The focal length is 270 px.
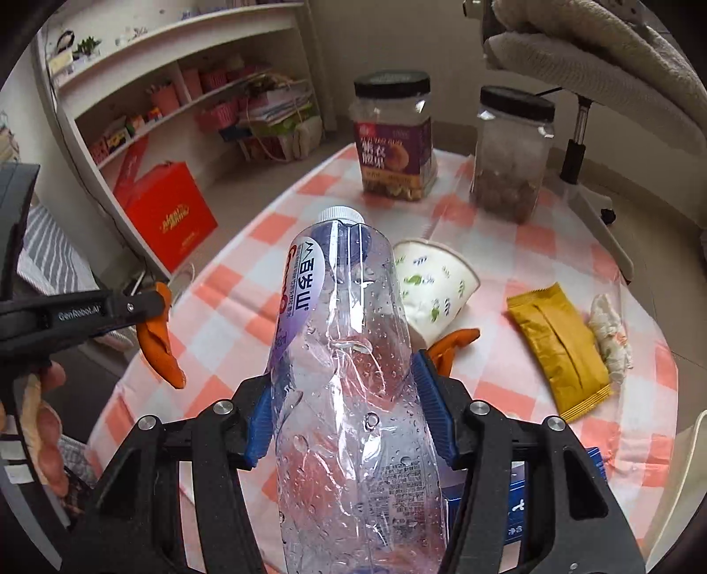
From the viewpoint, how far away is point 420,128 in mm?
265

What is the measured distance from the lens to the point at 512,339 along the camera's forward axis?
0.213 metres

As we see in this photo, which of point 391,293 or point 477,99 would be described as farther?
point 477,99

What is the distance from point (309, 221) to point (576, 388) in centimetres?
36.1

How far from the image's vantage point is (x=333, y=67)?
93.9 centimetres

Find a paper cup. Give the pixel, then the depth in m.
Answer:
(438, 287), 0.204 m

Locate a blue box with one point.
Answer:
[518, 500]

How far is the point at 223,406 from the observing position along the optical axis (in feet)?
0.241

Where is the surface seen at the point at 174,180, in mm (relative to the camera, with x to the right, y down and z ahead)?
(-562, -341, 672)

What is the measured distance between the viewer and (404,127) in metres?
0.266

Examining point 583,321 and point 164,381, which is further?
point 164,381

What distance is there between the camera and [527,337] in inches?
8.07

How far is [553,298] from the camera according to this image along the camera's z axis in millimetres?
221

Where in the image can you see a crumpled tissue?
(612, 336)

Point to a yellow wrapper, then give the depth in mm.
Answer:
(561, 345), 182 mm

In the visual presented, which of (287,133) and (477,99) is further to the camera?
(287,133)

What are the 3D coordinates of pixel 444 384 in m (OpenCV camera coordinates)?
(0.032, 0.034, 0.089)

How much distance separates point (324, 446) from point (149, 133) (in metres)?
1.316

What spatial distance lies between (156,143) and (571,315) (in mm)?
1402

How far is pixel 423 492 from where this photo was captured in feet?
0.217

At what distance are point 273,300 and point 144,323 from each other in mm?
150
